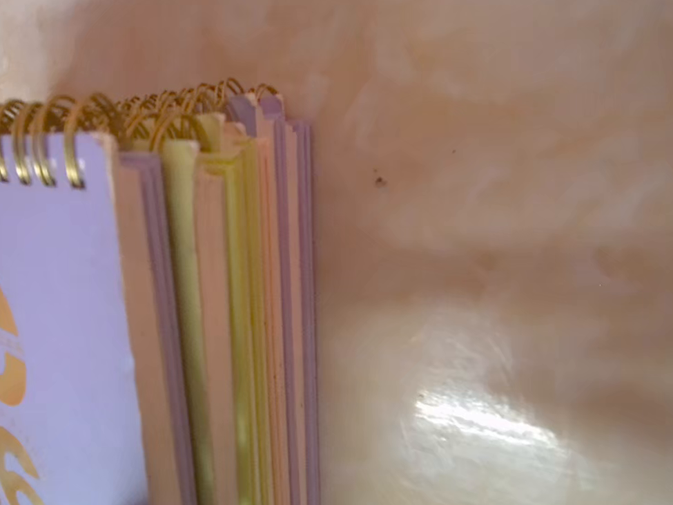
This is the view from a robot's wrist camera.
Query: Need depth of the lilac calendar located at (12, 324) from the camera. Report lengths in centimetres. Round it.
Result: 9
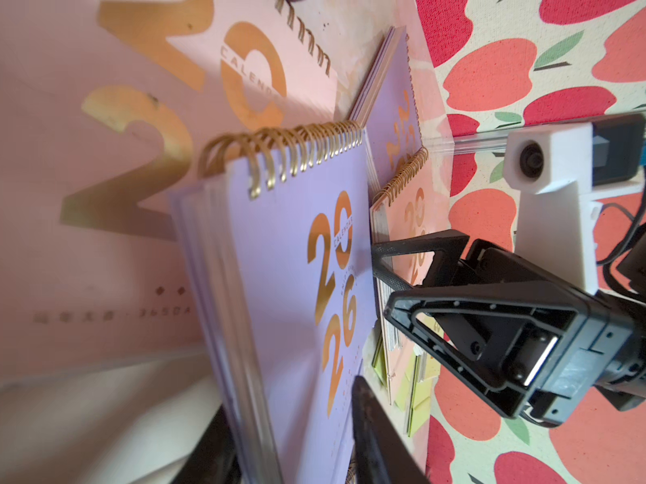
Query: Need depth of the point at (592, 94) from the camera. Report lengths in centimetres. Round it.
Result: 53
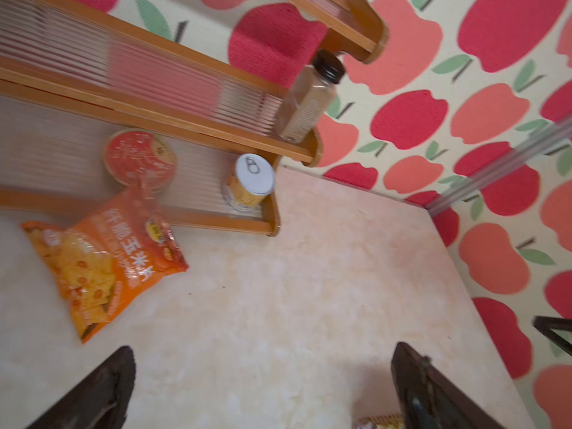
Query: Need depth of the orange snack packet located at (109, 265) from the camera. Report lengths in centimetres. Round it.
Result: 26
